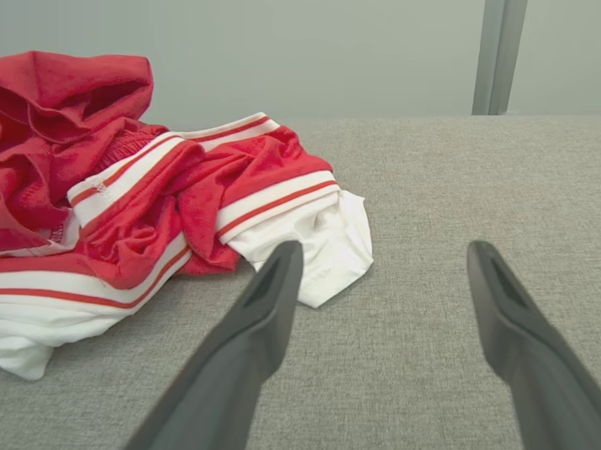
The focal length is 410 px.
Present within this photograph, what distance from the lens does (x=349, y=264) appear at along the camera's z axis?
0.232 m

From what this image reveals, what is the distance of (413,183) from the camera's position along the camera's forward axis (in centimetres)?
31.0

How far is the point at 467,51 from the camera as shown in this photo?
2.198 feet

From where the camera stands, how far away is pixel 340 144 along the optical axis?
1.265ft

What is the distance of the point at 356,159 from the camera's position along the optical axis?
35.1cm

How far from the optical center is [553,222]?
251 millimetres

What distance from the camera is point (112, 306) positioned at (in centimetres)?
21.5

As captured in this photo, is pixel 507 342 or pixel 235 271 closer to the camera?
pixel 507 342

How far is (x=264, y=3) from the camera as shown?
2.220ft

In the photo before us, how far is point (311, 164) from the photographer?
0.277m

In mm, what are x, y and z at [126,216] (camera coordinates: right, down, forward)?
(-86, -4, 224)

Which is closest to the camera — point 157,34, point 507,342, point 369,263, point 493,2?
point 507,342

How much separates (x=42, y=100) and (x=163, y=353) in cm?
15.6

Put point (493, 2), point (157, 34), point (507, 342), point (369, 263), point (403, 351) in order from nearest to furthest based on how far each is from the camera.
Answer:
1. point (507, 342)
2. point (403, 351)
3. point (369, 263)
4. point (493, 2)
5. point (157, 34)

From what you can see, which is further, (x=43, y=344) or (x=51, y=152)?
(x=51, y=152)

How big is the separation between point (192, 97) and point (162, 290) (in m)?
0.610

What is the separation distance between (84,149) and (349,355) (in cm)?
18.7

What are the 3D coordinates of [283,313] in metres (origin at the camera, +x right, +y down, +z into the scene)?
(-0.003, 0.019, 0.088)

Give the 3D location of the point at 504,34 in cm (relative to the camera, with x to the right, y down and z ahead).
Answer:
(34.5, -32.6, 65.3)

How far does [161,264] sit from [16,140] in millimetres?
116

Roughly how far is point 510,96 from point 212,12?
0.539 m

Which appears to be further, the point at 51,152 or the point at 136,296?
the point at 51,152

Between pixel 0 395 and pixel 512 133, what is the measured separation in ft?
1.371
